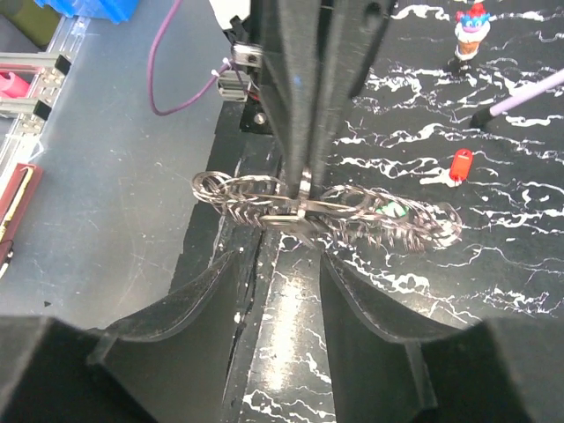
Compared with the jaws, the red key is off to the right.
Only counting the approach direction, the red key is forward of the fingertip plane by 28 cm.
